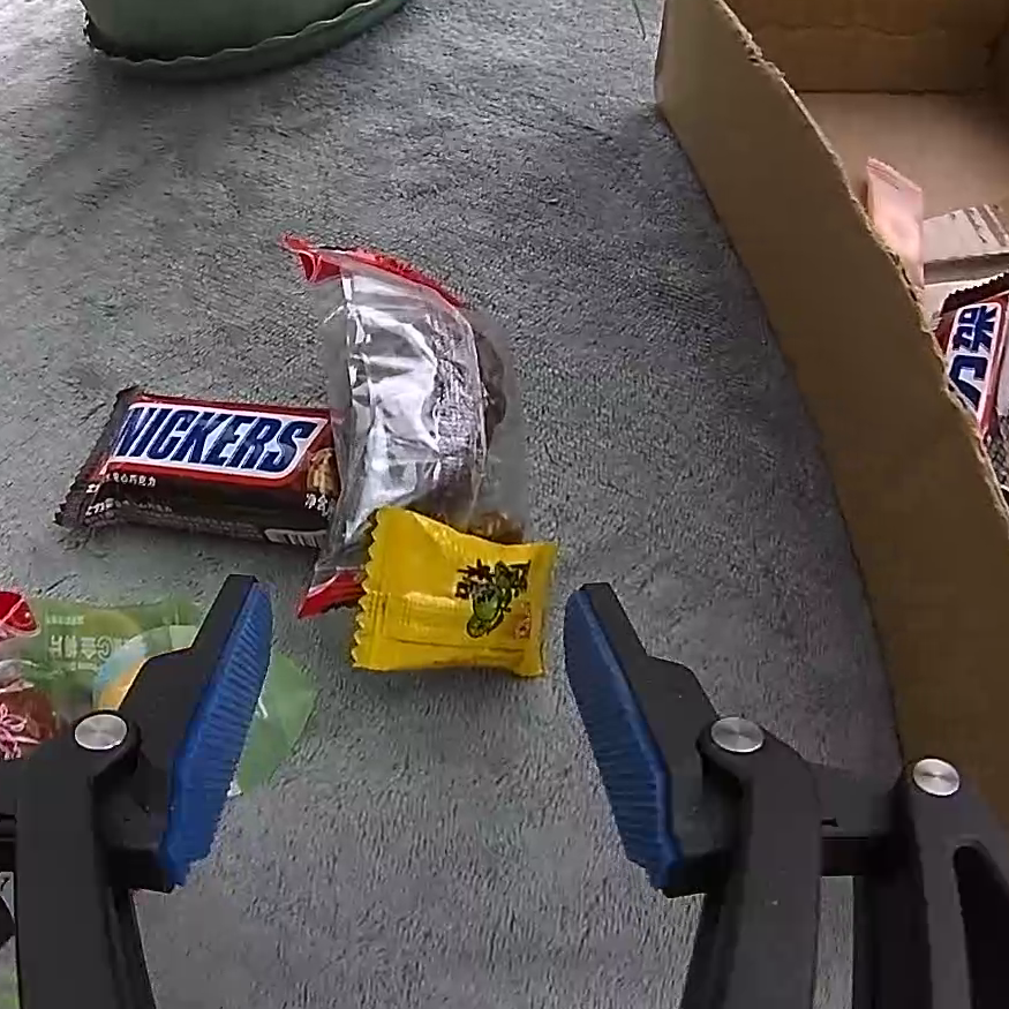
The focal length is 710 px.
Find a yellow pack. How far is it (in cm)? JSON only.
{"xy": [453, 610], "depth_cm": 12.2}
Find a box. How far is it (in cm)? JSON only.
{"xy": [868, 241], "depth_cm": 10.5}
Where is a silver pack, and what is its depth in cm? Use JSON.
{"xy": [413, 404], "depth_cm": 13.0}
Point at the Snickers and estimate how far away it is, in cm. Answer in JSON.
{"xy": [210, 460], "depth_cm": 14.8}
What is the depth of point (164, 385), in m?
0.182
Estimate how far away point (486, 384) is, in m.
0.140
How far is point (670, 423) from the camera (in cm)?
16.0
